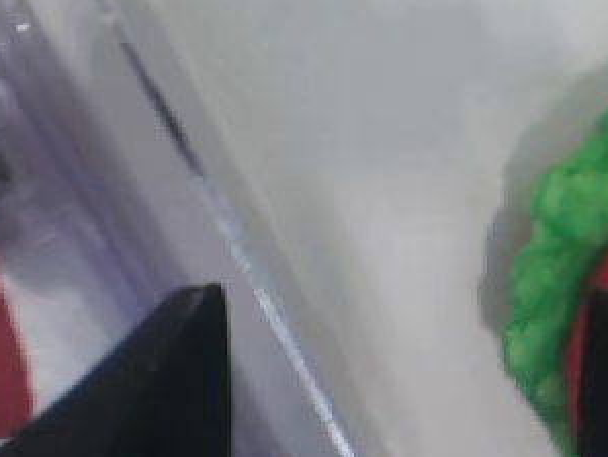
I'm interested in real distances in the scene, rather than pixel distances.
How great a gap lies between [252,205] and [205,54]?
0.123 ft

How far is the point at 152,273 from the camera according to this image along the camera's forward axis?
23.9 centimetres

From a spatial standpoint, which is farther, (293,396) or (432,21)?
(293,396)

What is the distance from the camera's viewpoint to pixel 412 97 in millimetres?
239

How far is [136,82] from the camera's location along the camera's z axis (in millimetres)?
225

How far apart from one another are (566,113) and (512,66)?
0.064ft

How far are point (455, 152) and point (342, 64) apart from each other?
0.037 meters

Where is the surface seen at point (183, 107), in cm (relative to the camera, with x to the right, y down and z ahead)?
(-2.7, -2.7, 22.9)

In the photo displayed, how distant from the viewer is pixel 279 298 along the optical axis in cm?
24.6

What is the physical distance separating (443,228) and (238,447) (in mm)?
72

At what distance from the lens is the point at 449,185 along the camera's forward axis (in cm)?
24.8

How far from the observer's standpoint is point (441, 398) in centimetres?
26.4

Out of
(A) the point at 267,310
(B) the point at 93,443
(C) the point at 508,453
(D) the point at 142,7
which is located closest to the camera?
(B) the point at 93,443

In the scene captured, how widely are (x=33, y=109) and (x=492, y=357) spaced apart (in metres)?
0.129

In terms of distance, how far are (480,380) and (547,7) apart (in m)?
0.098

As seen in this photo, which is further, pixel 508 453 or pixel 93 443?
pixel 508 453

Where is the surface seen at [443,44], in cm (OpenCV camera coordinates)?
(3.3, -4.4, 23.6)

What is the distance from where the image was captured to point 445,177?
0.810 feet

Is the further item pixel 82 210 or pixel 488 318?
pixel 488 318

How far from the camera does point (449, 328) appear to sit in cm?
25.9

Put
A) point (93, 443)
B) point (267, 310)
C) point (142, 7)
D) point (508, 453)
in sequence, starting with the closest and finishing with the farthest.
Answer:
1. point (93, 443)
2. point (142, 7)
3. point (267, 310)
4. point (508, 453)

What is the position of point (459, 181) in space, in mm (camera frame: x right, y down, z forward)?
(39, -11, 248)

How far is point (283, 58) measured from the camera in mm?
231
